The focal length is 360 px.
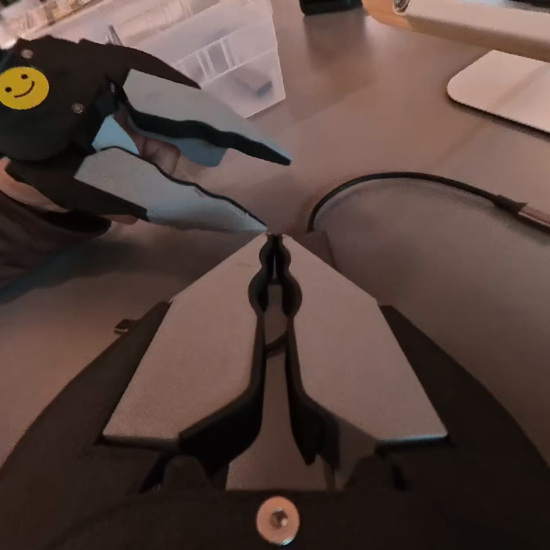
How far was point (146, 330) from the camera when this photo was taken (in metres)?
0.09

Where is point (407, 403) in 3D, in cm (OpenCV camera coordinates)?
(2.6, 2.5, 7.0)

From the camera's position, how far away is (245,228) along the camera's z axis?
20.0 centimetres

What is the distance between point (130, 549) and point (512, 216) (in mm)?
244

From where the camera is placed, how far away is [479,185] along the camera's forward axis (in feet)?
0.78

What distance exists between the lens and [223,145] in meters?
0.21

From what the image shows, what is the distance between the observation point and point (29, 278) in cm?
31.9

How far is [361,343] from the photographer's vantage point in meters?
0.08

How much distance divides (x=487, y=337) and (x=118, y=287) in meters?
0.25

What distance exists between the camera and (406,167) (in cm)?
26.7

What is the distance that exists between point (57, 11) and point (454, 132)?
4.052 ft

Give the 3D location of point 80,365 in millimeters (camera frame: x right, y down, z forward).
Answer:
(-131, 61, 246)

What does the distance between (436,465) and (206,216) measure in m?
0.16

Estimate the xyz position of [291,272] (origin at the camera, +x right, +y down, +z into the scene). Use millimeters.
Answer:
(5, -1, 109)

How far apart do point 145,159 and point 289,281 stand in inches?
5.14

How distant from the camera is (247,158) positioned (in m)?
0.33

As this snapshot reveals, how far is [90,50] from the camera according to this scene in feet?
0.65

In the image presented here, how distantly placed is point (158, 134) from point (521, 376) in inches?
9.26
